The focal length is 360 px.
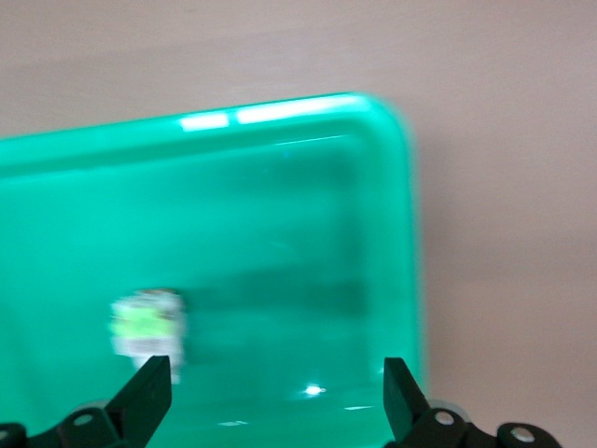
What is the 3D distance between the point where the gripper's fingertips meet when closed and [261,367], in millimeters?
126

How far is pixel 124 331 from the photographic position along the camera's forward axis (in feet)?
0.796

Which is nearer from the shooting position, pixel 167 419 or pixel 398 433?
pixel 398 433

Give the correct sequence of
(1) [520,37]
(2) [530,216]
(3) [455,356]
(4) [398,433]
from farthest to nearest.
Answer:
(3) [455,356], (2) [530,216], (1) [520,37], (4) [398,433]

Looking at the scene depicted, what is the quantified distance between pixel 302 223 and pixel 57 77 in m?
0.177

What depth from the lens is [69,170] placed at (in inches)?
9.20

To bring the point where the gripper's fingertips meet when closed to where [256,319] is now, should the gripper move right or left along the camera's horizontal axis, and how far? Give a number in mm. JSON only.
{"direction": "left", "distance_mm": 23}

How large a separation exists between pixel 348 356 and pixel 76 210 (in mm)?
222

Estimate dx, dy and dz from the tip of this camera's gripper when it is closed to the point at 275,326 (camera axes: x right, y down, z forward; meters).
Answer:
(-0.009, 0.011, 0.106)

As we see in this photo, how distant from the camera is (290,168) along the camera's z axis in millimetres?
238

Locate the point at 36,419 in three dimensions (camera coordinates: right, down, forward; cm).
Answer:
(-21.3, 15.4, 28.9)

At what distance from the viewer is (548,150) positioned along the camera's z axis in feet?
0.787

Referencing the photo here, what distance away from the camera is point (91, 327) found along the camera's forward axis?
26.8 cm

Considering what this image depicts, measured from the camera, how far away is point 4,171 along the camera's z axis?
0.746 feet

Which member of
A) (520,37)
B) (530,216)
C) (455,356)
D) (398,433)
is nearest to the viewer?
(398,433)

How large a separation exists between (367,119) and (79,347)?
0.265m

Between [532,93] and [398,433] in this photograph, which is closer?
[398,433]

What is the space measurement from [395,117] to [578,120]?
131 mm

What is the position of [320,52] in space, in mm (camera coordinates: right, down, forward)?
(12, -107, 220)

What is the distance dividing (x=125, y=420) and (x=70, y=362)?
0.207 m

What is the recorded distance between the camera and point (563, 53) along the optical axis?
22.3cm

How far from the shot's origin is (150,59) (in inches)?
8.59

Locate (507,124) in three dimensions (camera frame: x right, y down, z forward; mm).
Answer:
(135, -68, 234)

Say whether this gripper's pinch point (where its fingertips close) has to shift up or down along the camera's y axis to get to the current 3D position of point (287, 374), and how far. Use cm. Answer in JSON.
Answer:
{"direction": "down", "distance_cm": 5.3}

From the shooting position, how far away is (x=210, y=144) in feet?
0.736

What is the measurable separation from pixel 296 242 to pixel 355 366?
4.43 inches

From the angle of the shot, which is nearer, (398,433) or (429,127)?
(398,433)
